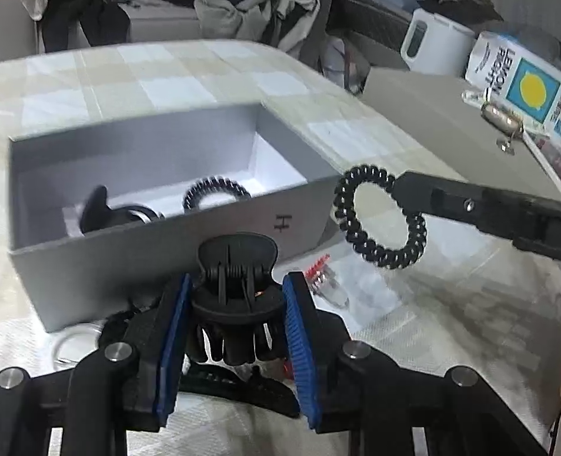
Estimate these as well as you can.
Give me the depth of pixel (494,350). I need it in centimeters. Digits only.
21.7
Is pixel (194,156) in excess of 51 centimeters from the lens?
no
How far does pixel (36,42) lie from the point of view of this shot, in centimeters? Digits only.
77.7
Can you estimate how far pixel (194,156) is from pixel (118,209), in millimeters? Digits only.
81
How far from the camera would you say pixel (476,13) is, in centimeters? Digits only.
173.8
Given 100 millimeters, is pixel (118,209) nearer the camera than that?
no
